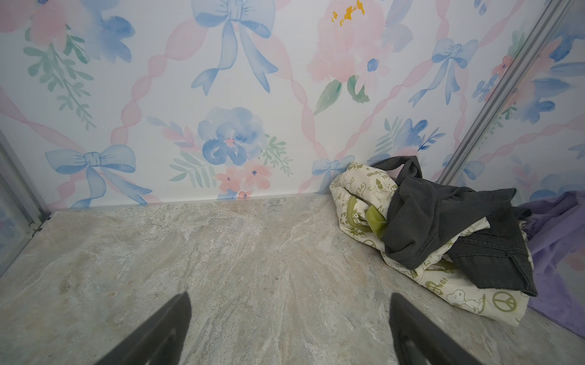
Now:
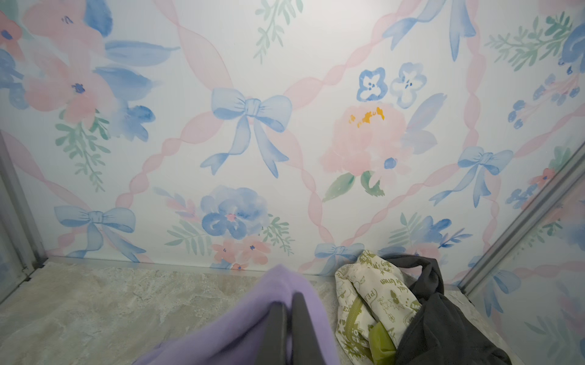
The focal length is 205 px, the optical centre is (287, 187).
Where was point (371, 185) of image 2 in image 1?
[357, 91]
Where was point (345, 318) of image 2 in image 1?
[345, 211]
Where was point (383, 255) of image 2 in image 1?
[371, 164]
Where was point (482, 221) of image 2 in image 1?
[453, 119]
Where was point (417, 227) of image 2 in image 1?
[399, 132]
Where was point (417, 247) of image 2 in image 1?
[400, 152]
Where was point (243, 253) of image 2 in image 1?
[247, 179]
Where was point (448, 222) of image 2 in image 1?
[425, 123]
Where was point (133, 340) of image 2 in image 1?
[166, 254]
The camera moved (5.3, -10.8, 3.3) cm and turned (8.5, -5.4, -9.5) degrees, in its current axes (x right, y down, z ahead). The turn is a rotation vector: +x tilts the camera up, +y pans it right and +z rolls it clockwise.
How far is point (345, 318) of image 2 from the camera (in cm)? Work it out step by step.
In image 1: (345, 211)
Lens distortion: small, but non-square pixels can throw off triangulation
Depth by eye ≈ 43.1 cm
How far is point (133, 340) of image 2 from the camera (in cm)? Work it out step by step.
In image 1: (166, 254)
Lens distortion: small, but non-square pixels can throw off triangulation
Depth by eye ≈ 35.0 cm
